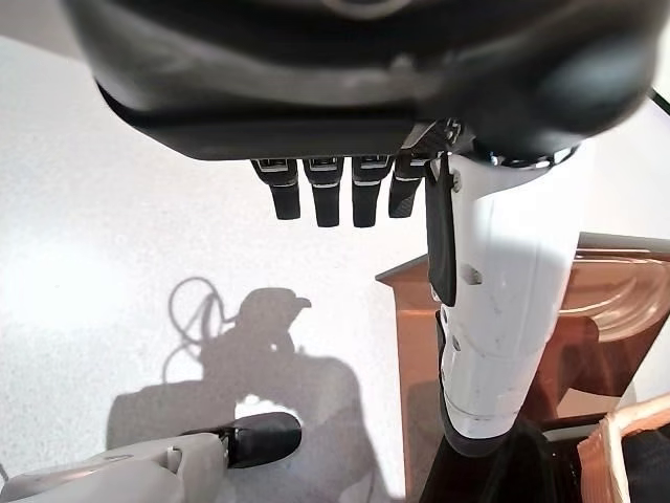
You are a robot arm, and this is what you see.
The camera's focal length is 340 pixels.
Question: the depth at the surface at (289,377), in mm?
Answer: 532 millimetres

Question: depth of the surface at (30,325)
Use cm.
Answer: 47.6 centimetres

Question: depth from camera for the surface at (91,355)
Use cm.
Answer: 47.9 centimetres

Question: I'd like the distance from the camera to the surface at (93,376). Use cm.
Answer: 47.0 centimetres

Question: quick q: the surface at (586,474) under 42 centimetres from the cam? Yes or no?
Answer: yes

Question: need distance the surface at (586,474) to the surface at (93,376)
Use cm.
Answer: 57.5 centimetres

